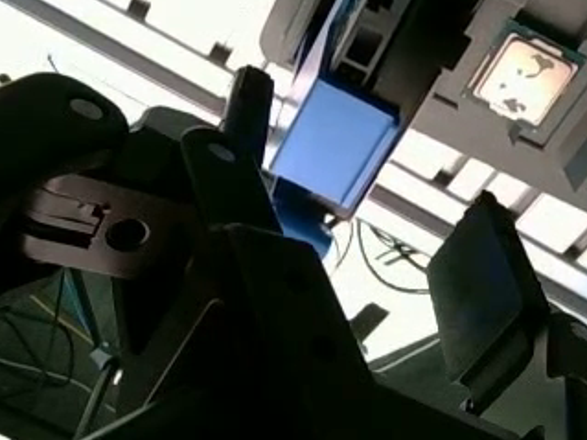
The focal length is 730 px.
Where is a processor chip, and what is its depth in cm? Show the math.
Location: (530, 70)
Edge pixels: (498, 114), (549, 44)
Apparent span = √((549 - 498)² + (114 - 44)²) = 87 px
Real span ≈ 3.4 cm
Distance = focal length × real span / apparent span = 730 × 3.4 / 87 = 28.5 cm
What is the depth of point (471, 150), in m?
0.333
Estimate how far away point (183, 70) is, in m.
0.330
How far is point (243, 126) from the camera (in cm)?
13.3
